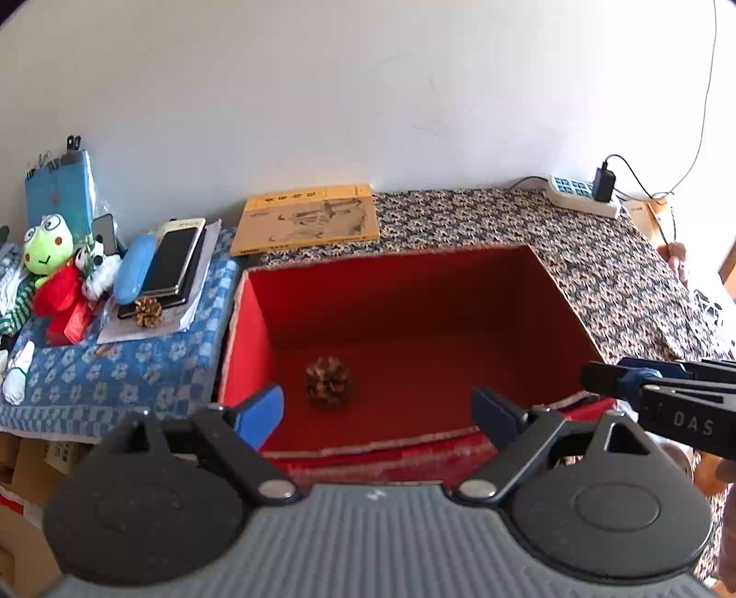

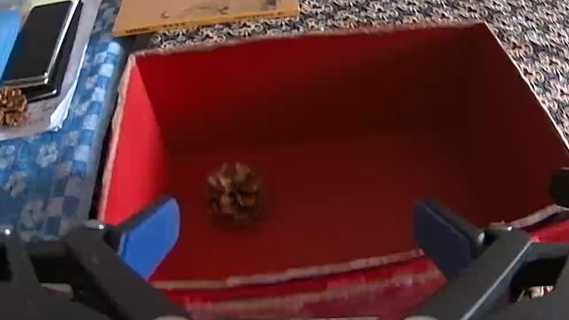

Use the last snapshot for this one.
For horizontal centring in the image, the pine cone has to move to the right.
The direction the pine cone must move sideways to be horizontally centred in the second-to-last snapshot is right.
